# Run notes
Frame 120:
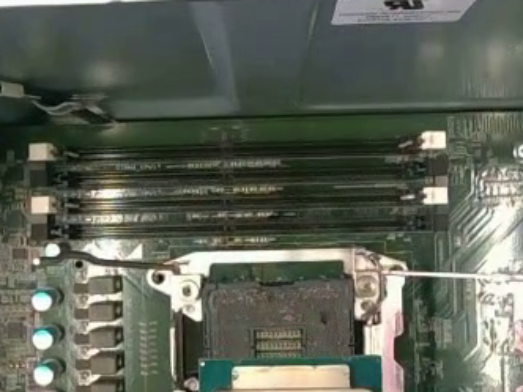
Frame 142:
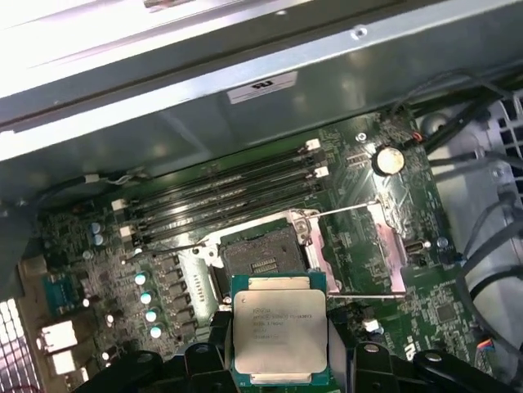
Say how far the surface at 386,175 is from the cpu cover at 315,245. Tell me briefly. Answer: Estimated: 7.7 centimetres.
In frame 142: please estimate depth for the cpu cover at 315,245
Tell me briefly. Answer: Around 23.6 centimetres.
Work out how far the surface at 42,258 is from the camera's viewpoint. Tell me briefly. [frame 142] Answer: 22.6 centimetres.
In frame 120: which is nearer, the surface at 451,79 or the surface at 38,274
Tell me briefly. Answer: The surface at 451,79 is nearer.
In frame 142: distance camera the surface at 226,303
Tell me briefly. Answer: Maybe 24.3 centimetres.
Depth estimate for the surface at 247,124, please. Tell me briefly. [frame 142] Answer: Roughly 19.0 centimetres from the viewpoint.
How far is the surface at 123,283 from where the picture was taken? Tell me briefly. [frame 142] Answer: It's roughly 24.9 centimetres from the lens.
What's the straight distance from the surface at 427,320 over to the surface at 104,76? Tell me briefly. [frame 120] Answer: I'd say 15.2 centimetres.
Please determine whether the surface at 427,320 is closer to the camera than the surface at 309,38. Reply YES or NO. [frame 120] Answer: NO
